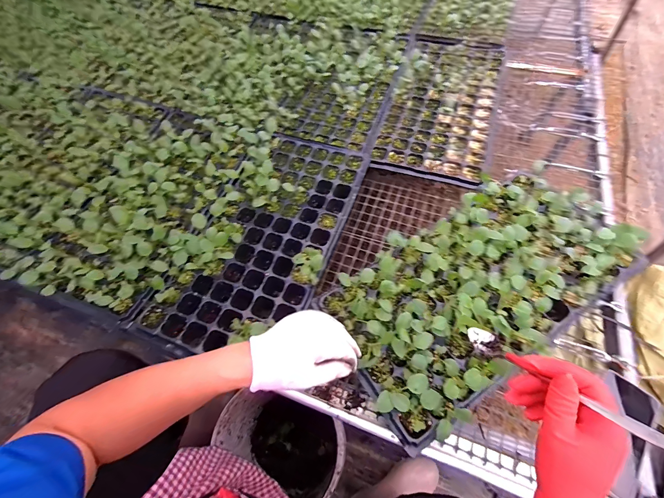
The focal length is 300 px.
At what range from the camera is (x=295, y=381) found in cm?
31.9

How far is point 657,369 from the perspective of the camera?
760mm

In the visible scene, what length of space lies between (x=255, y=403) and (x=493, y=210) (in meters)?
0.700

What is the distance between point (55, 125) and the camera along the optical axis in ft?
2.405

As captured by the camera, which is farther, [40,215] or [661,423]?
[661,423]

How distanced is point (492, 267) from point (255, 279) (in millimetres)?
442

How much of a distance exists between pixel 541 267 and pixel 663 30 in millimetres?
1936

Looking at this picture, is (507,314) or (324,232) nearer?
(507,314)

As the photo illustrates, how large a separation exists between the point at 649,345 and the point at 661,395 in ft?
0.413

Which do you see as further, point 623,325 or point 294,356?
point 623,325

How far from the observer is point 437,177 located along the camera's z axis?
2.232 ft

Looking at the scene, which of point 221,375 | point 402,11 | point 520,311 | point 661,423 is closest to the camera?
point 221,375

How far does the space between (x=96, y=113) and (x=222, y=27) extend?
450 millimetres

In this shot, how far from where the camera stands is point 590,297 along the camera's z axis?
0.513 metres

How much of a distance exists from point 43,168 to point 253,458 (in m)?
0.833

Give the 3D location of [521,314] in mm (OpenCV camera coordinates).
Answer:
(299, 103, 475)

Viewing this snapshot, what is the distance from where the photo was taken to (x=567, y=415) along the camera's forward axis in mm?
250

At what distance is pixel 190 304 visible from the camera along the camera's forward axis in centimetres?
54.9

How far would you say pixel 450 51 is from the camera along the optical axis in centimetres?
86.2

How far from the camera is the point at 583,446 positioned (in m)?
0.244

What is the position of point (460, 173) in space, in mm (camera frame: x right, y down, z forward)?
(283, -166, 661)

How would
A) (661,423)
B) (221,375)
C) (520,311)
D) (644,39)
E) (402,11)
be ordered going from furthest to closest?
(644,39) → (402,11) → (661,423) → (520,311) → (221,375)

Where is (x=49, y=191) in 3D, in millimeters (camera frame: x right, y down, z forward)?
(-598, -121, 635)
